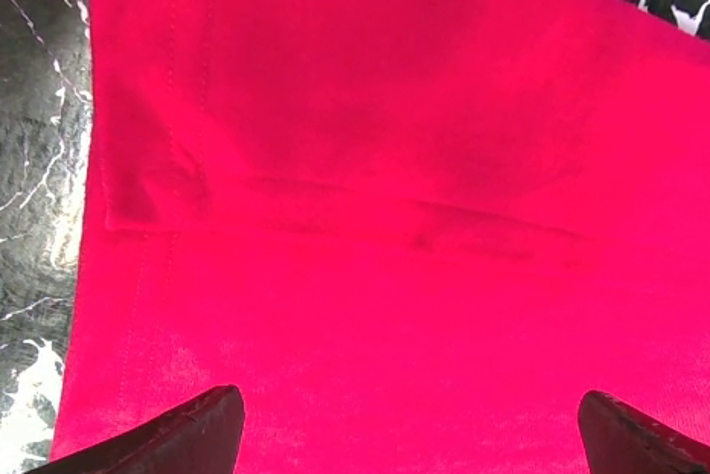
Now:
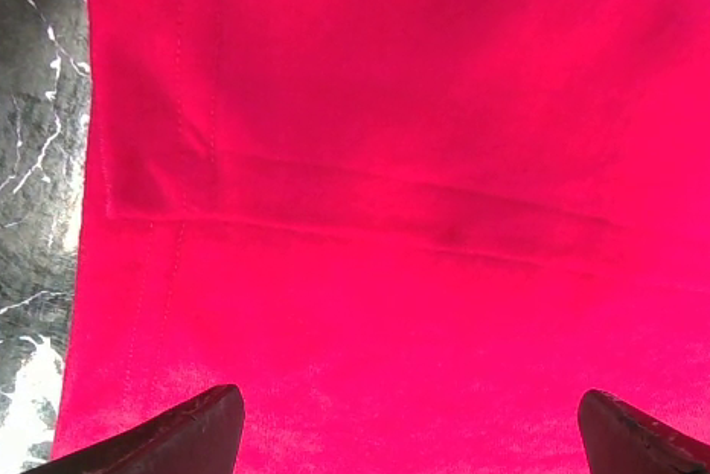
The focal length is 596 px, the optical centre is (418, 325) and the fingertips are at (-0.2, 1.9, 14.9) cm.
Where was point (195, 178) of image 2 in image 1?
[186, 193]
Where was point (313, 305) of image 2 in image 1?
[295, 308]
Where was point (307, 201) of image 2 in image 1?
[289, 213]
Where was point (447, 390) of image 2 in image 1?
[422, 388]
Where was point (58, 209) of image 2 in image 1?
[61, 222]
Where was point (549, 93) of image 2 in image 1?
[503, 115]
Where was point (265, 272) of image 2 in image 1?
[252, 277]
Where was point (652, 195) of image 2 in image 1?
[606, 206]
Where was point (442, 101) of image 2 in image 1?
[408, 122]
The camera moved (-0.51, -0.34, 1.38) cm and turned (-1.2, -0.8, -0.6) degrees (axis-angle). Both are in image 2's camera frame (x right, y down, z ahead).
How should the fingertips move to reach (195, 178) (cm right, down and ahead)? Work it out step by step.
Same point in image 1: (186, 193)
Lens distortion: small
Without the rotation = (186, 193) rotated by (1.2, 0.8, 0.6) degrees = (196, 178)
Shift in x = 196 - 195 = 1 px, too small to triangulate
Depth ≈ 13.3 cm
Right of the camera = (x - centre x) · depth / focal length = (195 - 418) · 13.3 / 596 = -5.0 cm
Down from the camera = (y - centre y) · depth / focal length = (178 - 325) · 13.3 / 596 = -3.3 cm
Offset = (right, down, depth) - fingertips = (-5.0, -3.3, 13.3) - (-0.2, 1.9, 14.9) = (-4.8, -5.2, -1.6) cm
Would the fingertips close on that exact spot? no
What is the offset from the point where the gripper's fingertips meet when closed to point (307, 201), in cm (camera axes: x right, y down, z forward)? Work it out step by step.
Same point in image 1: (289, 213)
Lens distortion: small
Without the rotation = (289, 213) rotated by (1.2, 0.8, 0.6) degrees = (298, 199)
Shift in x = 298 - 307 = -9 px, too small to triangulate
Depth ≈ 14.0 cm
Right of the camera = (x - centre x) · depth / focal length = (307 - 418) · 14.0 / 596 = -2.6 cm
Down from the camera = (y - centre y) · depth / focal length = (201 - 325) · 14.0 / 596 = -2.9 cm
Offset = (right, down, depth) - fingertips = (-2.6, -2.9, 14.0) - (-0.2, 1.9, 14.9) = (-2.4, -4.8, -0.9) cm
Would the fingertips close on that exact spot? no
